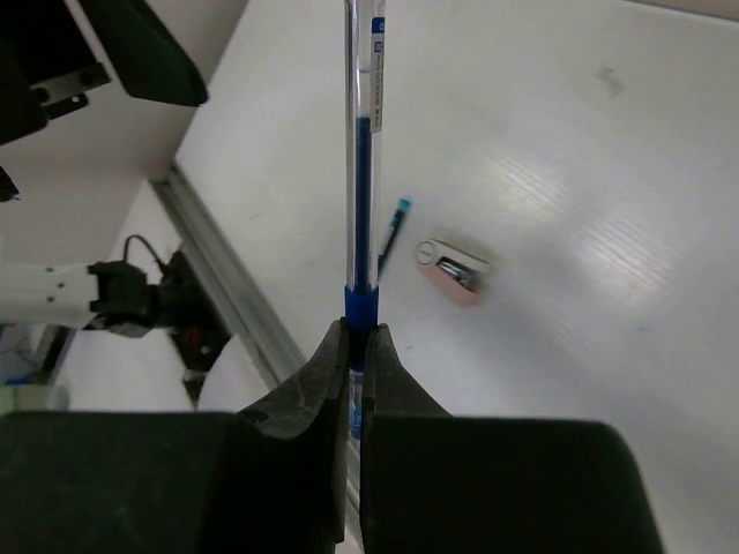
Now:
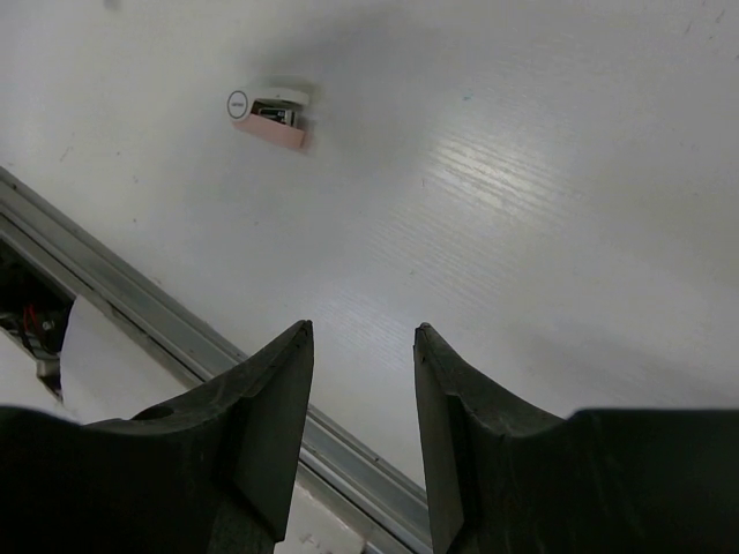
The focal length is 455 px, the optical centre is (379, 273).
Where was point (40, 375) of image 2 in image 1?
[184, 380]
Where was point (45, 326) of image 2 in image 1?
[203, 349]
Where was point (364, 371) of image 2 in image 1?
hidden
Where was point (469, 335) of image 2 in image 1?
hidden
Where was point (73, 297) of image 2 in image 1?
[230, 334]
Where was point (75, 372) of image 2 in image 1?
[214, 394]
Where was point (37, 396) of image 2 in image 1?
[176, 396]
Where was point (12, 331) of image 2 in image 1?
[172, 337]
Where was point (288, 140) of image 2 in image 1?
[460, 299]
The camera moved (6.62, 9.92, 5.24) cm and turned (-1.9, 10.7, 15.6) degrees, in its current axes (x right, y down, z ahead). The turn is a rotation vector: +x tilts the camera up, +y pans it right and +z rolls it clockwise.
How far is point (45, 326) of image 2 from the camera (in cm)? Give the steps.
Match in image 1: (203, 349)
Lens distortion: small
Without the rotation = (203, 349) rotated by (1.9, -10.7, -15.6) degrees = (128, 400)
Parallax in x = 128 - 45 = 83 px
Pixels from centre = 128 - 379 = -251 px
Depth = (focal length * move right - pixels from centre * move ahead) / parallax = (455 * 6.62 - (-251) * 5.24) / 83 = (3012.1 - (-1315.24)) / 83 = 4327.34 / 83 = 52.1 cm
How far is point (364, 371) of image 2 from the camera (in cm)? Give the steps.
Match in image 1: hidden, so can't triangulate
Depth by eye: about 34.1 cm
